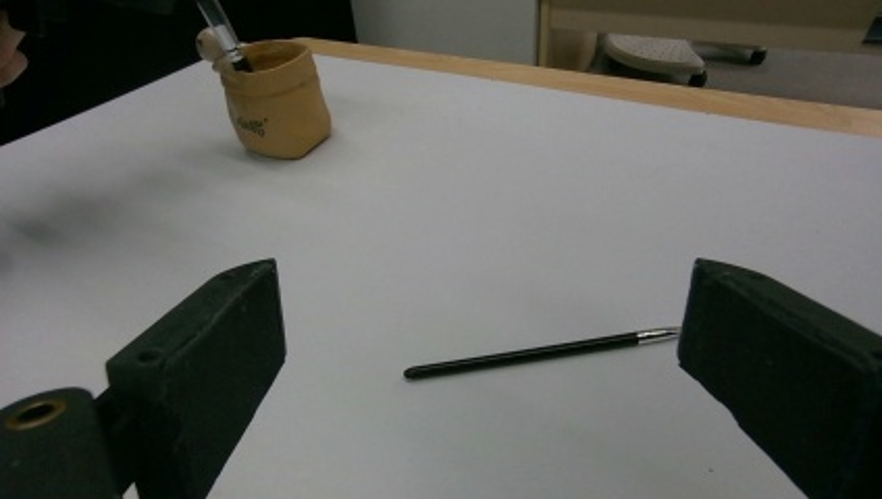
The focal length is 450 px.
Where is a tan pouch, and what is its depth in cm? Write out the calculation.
Position in the image: (279, 117)
Edge pixels: (258, 41), (291, 157)
Size in the image = √((291 − 258)² + (157 − 41)²) = 121 px
True size ≈ 10.2 cm
Distance from the camera = focal length × true size ÷ size in the image = 450 × 10.2 ÷ 121 = 37.9 cm
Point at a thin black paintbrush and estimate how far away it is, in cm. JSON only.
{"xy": [635, 337], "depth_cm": 22.0}
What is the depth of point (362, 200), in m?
0.33
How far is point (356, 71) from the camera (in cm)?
52.1
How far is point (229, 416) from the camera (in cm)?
7.1
